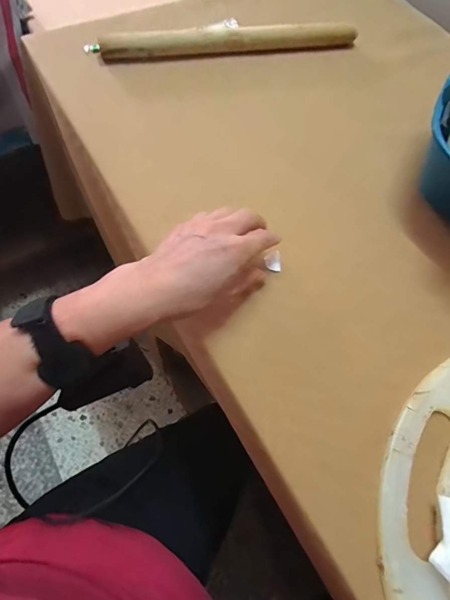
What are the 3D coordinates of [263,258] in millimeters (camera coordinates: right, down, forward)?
(38, -41, 362)

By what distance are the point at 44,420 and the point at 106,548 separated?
2.355 feet

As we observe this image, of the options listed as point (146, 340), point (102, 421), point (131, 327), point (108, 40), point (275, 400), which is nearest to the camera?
point (131, 327)

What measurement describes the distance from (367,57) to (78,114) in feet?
1.365

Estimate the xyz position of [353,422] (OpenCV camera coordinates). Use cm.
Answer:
(10.7, 10.2, 30.4)

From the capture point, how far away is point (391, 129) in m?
0.463

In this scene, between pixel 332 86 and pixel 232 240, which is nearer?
pixel 232 240

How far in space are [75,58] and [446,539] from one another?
0.636 metres

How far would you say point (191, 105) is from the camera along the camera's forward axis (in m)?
0.446

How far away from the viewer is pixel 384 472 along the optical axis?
0.915ft

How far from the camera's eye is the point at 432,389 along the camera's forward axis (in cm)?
31.0

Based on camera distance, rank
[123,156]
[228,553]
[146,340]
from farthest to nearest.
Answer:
[146,340] → [228,553] → [123,156]

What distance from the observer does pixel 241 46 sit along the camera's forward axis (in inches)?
19.79

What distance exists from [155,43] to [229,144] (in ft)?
0.571

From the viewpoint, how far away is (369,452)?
29.3cm

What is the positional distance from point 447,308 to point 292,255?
15.8 centimetres

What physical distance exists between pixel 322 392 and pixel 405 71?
1.574 feet

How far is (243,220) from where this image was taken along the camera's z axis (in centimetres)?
30.4

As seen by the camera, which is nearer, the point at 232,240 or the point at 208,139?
the point at 232,240

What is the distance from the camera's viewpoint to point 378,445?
29.4cm

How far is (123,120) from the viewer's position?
43.2 centimetres

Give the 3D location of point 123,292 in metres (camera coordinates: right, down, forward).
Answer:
(-0.072, -0.005, 0.258)

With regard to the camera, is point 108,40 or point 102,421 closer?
point 108,40
